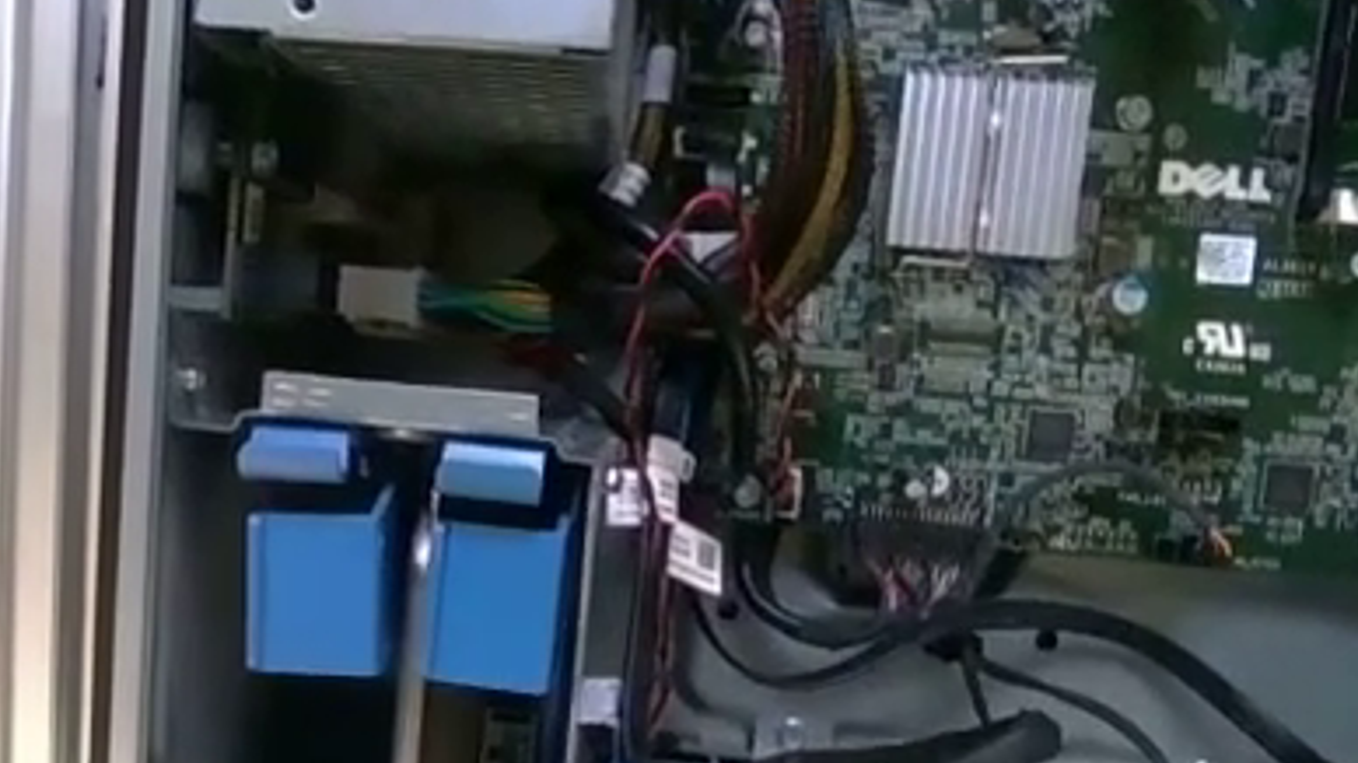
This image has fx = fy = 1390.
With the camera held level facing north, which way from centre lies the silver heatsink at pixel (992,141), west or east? east
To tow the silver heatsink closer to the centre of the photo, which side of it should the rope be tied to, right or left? left
